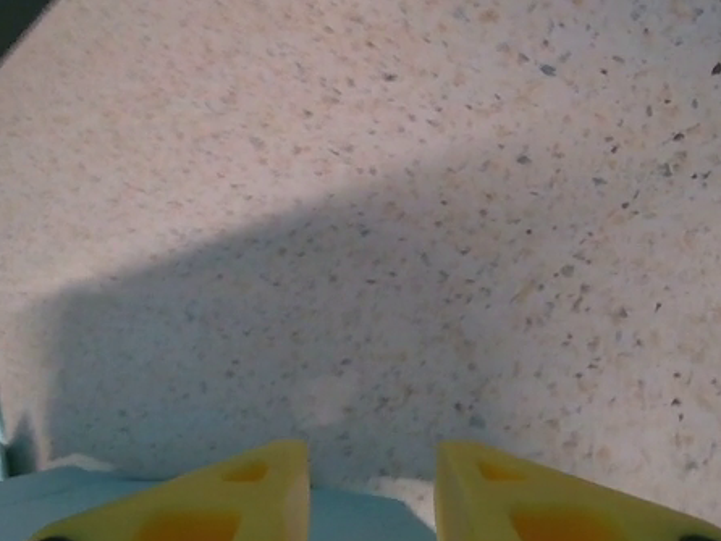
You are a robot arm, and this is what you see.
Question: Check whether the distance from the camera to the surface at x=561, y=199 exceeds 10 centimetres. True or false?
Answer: true

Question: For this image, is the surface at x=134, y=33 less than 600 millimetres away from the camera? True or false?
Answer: true

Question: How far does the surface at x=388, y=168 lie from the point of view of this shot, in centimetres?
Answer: 21.8

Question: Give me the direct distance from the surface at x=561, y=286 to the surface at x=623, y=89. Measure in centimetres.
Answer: 5.6

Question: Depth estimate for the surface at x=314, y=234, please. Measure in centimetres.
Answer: 24.0

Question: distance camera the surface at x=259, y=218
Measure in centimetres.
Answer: 26.1

